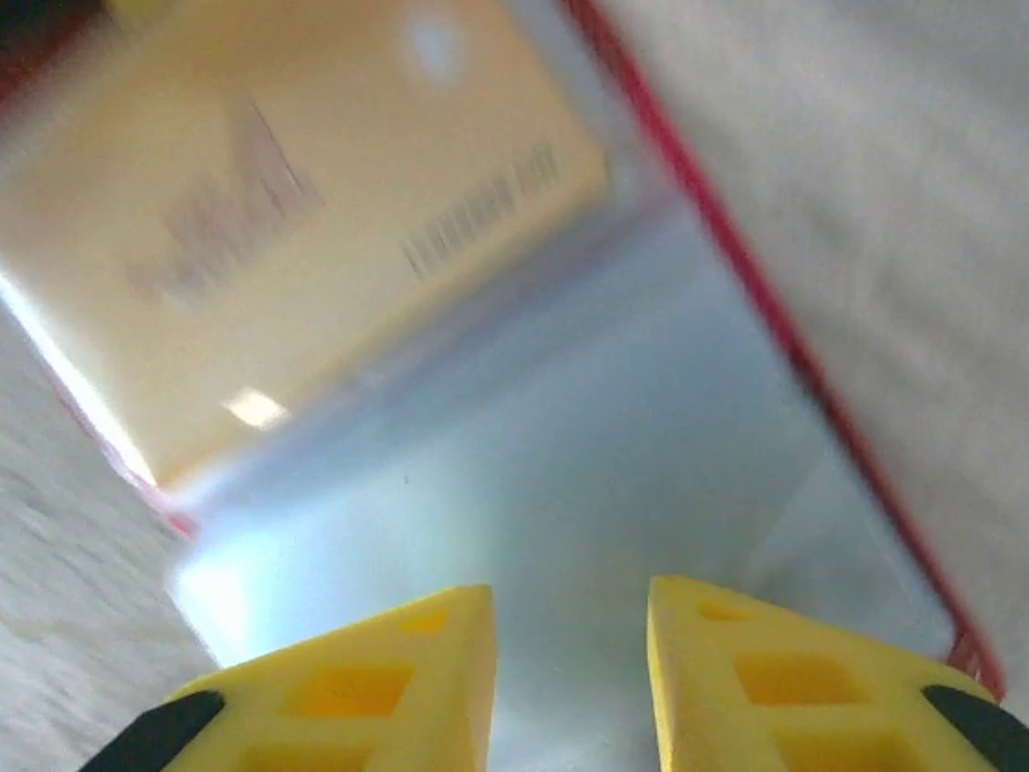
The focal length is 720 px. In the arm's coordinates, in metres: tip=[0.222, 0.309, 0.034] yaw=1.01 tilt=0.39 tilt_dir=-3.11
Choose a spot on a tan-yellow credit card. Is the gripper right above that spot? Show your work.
Tan-yellow credit card: pixel (336, 139)
Where the gripper would land: (593, 567)
Offset right in the image ~ -0.035 m
Offset up in the image ~ 0.064 m
Image right, in the arm's axes = (cos(yaw), sin(yaw)) = (cos(1.01), sin(1.01)) = (0.532, 0.847)
Image up, in the arm's axes = (-sin(yaw), cos(yaw)) = (-0.847, 0.532)
Move = offset right * image right + offset up * image up = -0.035 * (0.532, 0.847) + 0.064 * (-0.847, 0.532) = (-0.073, 0.004) m
Goal = tip + move = (0.222, 0.309) + (-0.073, 0.004) = (0.149, 0.313) m
Distance to move = sqrt((-0.073)**2 + 0.004**2) = 0.073 m
Lined up (within 0.02 m)? 0.073 >= 0.02, so no
